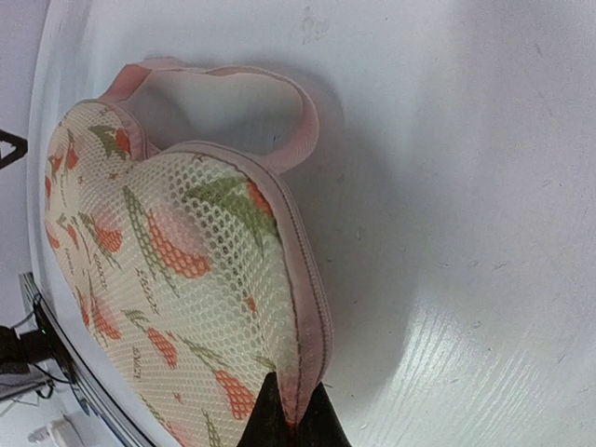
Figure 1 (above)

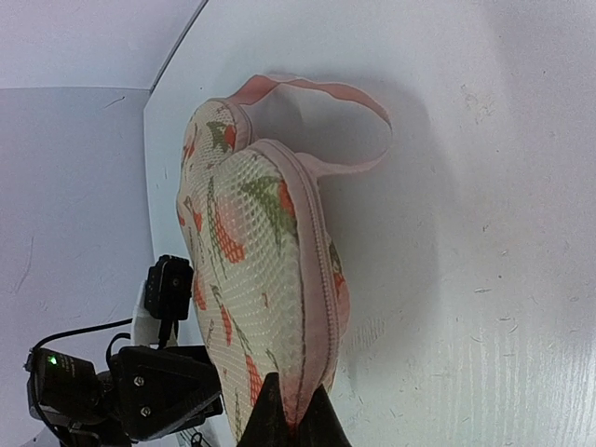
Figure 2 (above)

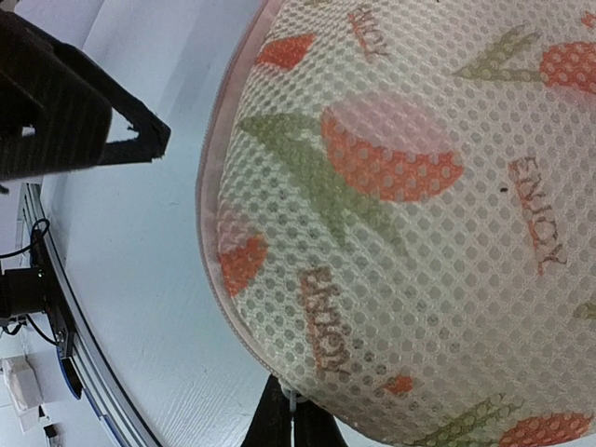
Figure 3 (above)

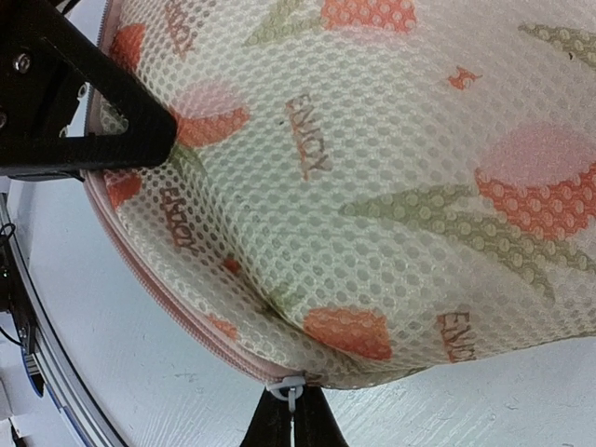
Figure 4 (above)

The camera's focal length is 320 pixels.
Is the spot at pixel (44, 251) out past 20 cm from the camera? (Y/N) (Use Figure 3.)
Y

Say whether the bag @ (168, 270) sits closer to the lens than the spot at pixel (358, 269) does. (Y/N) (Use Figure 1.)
Y

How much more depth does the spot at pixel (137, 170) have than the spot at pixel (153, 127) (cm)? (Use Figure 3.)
9.6 cm

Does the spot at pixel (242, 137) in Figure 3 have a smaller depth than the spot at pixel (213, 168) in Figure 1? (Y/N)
Y

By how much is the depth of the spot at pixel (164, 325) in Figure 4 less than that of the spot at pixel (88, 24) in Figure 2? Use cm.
19.0 cm

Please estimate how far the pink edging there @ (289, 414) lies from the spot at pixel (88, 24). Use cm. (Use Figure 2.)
59.1 cm

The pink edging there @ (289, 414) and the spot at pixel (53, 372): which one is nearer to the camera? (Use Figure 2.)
The pink edging there @ (289, 414)

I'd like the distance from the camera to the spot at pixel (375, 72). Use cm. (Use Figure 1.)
11.8 cm

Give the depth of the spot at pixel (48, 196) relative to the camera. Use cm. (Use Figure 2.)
50.9 cm

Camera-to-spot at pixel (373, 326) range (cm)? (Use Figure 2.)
18.5 cm

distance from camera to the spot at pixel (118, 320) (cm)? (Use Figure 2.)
56.5 cm

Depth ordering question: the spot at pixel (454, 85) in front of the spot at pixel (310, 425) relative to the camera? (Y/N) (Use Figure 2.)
N

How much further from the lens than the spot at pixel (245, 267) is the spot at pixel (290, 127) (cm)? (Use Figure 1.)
5.4 cm

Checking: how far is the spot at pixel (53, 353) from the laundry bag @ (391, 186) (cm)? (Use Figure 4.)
38.6 cm

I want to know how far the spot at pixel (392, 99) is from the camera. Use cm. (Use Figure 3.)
6.4 cm

